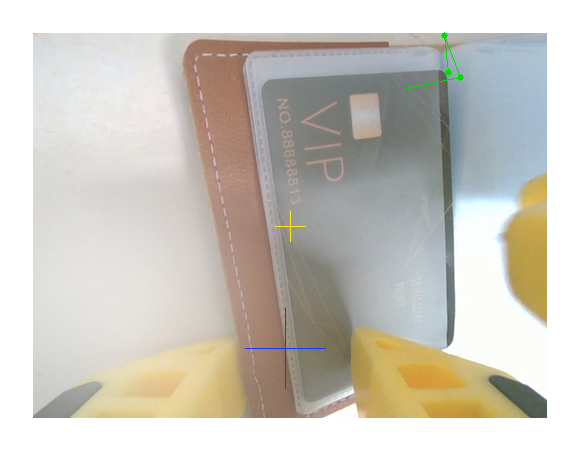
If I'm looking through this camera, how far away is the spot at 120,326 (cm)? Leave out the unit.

7.7

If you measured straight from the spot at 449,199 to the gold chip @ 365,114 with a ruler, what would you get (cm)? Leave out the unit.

3.8

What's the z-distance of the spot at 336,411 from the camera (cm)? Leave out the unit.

9.9

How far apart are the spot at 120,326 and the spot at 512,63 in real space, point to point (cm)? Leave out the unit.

12.2

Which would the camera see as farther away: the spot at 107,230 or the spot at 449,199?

spot at 449,199

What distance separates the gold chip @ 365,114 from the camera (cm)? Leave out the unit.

8.4

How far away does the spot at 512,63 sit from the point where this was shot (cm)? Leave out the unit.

9.0

